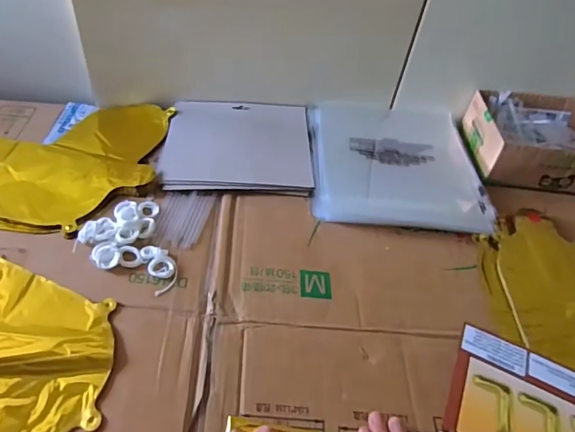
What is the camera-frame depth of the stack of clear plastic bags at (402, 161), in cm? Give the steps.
Edge pixels: (313, 191), (494, 207)
Actual size across the view: about 24.9 cm
Apparent size = sqrt((494 - 313)^2 + (207 - 191)^2) = 182 px
Focal length: about 460 px
Depth = focal length * actual size / apparent size = 460 * 24.9 / 182 = 62.9 cm
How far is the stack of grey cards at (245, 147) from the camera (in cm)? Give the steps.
Edge pixels: (159, 152), (311, 157)
Actual size across the view: about 21.2 cm
Apparent size = sqrt((311 - 159)^2 + (157 - 152)^2) = 152 px
Depth = focal length * actual size / apparent size = 460 * 21.2 / 152 = 64.2 cm
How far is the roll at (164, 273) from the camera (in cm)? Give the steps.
Edge pixels: (159, 250), (159, 295)
Actual size across the view: about 4.9 cm
Apparent size = 295 - 250 = 45 px
Depth = focal length * actual size / apparent size = 460 * 4.9 / 45 = 50.1 cm
